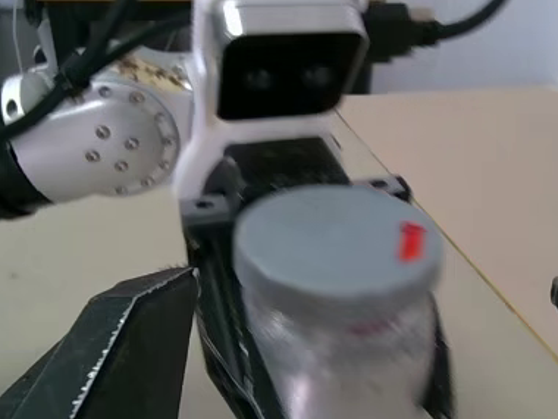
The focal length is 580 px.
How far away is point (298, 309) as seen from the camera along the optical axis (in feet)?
0.409

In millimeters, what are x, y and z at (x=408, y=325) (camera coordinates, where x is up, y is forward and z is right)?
(-27, 129, 30)

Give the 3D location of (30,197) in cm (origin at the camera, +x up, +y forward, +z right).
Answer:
(0.5, 26.3, -10.8)

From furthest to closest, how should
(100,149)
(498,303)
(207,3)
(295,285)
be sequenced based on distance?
(498,303), (100,149), (207,3), (295,285)

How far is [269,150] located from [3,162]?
122mm

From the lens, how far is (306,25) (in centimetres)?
15.9

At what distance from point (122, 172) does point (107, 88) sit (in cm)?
3.8

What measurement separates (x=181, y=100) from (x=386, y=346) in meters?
0.161

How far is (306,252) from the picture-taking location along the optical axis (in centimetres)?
13.4

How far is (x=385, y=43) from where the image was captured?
0.618 ft

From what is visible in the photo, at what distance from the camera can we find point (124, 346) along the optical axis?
0.070 metres

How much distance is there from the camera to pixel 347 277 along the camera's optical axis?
0.126 m

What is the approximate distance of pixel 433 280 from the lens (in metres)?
0.130

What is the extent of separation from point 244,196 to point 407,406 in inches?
3.07

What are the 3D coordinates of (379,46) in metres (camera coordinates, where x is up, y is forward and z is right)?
(0.053, 0.188, 0.033)

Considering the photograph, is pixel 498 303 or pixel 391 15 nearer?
pixel 391 15

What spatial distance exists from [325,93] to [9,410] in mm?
141

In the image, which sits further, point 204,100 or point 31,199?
point 31,199

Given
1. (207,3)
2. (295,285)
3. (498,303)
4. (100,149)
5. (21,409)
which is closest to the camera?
(21,409)

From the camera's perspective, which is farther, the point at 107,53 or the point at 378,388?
the point at 107,53

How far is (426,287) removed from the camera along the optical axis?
0.419 feet

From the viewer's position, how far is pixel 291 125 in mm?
199

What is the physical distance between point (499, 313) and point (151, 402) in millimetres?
393
